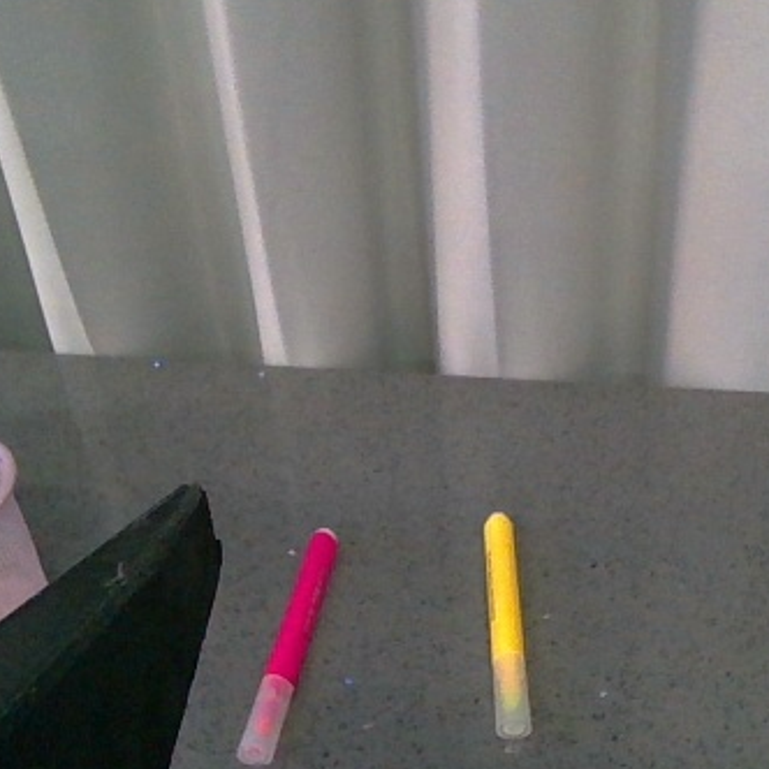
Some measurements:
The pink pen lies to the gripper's left.
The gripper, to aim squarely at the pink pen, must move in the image down.
